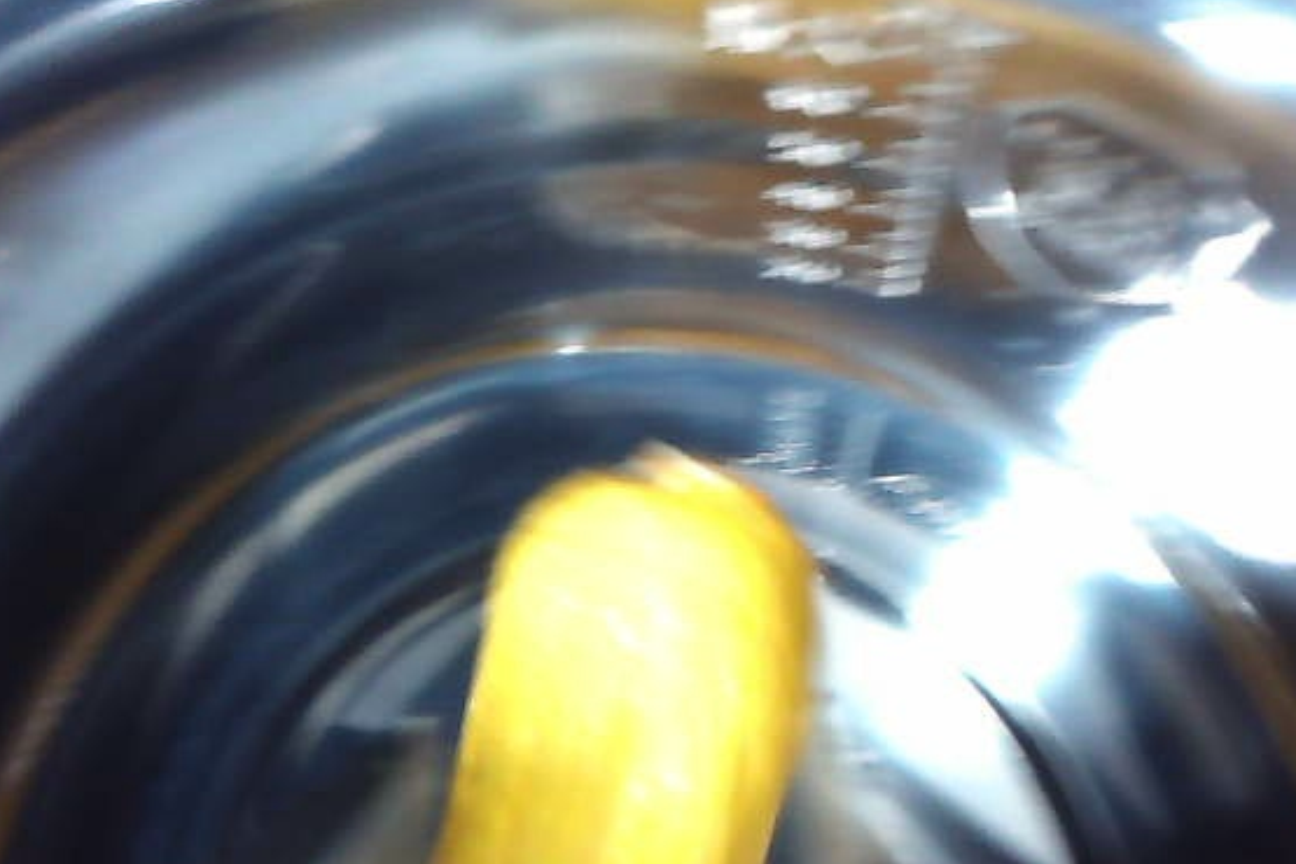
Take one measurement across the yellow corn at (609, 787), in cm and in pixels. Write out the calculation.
Physical span ≈ 3.9 cm
Edge pixels: (459, 757), (777, 821)
Apparent span = √((777 - 459)² + (821 - 757)²) = 324 px
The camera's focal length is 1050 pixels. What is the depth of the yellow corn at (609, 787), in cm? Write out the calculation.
Distance from the camera = focal length · physical span / apparent span = 1050 · 3.9 / 324 = 12.6 cm
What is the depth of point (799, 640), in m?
0.126
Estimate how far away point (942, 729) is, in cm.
16.7
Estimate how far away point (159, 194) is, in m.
0.120
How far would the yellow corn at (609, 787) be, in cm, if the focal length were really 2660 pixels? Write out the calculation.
Distance from the camera = focal length · physical span / apparent span = 2660 · 3.9 / 324 = 32.0 cm
